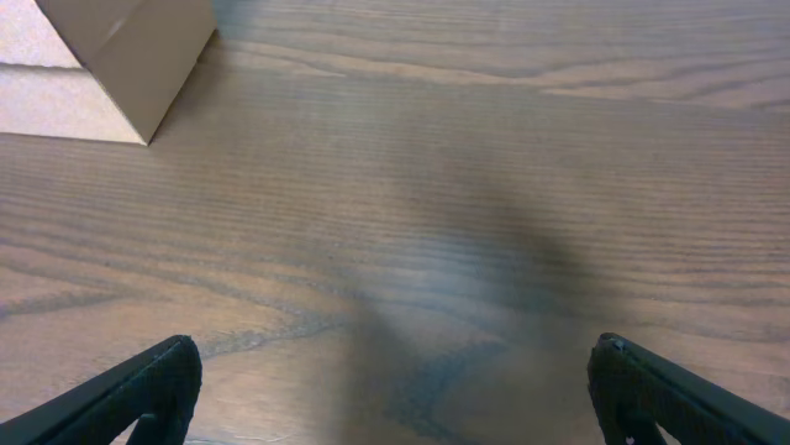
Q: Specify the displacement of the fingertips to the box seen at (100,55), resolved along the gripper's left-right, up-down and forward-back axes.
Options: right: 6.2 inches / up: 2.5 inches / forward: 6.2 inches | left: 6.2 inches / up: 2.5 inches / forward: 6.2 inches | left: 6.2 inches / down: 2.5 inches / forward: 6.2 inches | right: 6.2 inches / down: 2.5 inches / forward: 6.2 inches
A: left: 6.2 inches / up: 2.5 inches / forward: 6.2 inches
